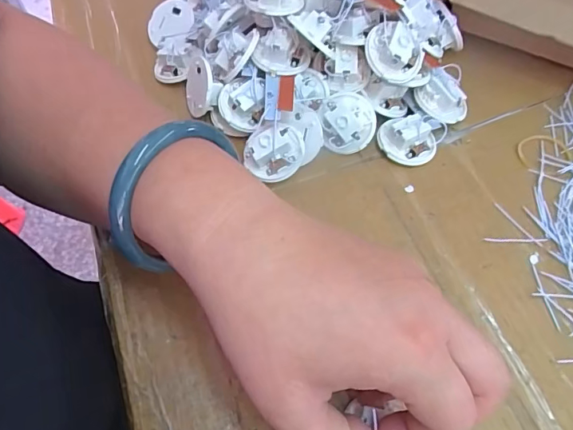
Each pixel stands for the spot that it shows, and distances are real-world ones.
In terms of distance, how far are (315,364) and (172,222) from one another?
7.5 centimetres

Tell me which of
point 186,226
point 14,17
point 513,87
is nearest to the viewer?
point 186,226

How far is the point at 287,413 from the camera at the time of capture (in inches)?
6.69

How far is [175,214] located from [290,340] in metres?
0.065

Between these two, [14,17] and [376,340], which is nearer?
[376,340]

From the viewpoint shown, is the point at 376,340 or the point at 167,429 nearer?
the point at 376,340

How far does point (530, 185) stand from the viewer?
0.293 m

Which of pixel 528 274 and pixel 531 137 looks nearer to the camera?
pixel 528 274

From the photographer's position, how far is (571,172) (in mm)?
296

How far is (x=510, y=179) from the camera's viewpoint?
0.296 m

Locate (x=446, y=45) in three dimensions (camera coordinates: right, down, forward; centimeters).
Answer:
(11.6, -12.3, 34.3)

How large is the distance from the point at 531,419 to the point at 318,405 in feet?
0.388

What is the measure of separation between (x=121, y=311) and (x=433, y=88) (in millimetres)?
238

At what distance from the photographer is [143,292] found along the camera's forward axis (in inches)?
10.35

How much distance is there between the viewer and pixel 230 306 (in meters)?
0.168

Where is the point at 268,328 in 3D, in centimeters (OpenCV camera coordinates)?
(-0.6, 3.9, 16.1)

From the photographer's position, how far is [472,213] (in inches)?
11.17

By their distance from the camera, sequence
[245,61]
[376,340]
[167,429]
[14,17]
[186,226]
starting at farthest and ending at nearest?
[245,61] > [14,17] > [167,429] > [186,226] > [376,340]

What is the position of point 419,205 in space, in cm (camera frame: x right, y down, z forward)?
(8.1, -0.6, 28.8)

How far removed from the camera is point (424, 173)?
0.300 meters

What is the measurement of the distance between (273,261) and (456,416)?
0.277 feet

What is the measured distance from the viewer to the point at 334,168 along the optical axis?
30.3 centimetres

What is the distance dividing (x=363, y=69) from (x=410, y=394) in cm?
21.7
